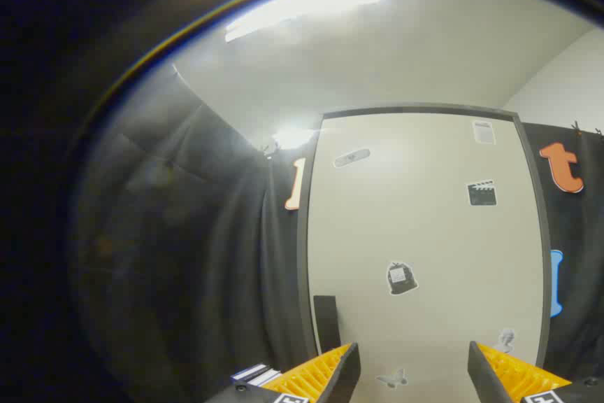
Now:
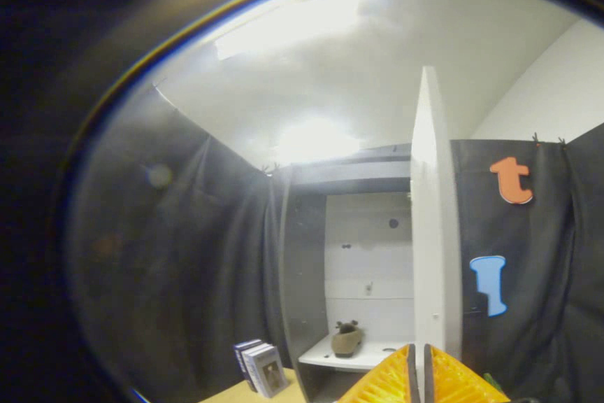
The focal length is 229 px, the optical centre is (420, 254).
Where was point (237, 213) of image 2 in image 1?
[228, 200]
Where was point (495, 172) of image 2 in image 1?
[545, 157]
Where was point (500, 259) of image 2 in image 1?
[558, 254]
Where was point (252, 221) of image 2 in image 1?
[247, 210]
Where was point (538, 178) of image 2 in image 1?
[585, 167]
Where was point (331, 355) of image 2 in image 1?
hidden
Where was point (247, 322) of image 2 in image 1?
[244, 333]
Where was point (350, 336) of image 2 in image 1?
hidden
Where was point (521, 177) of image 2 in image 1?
[571, 164]
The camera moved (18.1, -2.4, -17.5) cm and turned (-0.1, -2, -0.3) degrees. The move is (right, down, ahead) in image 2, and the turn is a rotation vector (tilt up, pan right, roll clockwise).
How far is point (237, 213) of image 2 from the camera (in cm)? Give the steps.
In image 1: (228, 200)
Lens distortion: too large to triangulate
Depth by eye ≈ 86.8 cm
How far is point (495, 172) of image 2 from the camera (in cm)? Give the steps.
In image 1: (545, 157)
Lens distortion: too large to triangulate
Depth by eye ≈ 83.1 cm
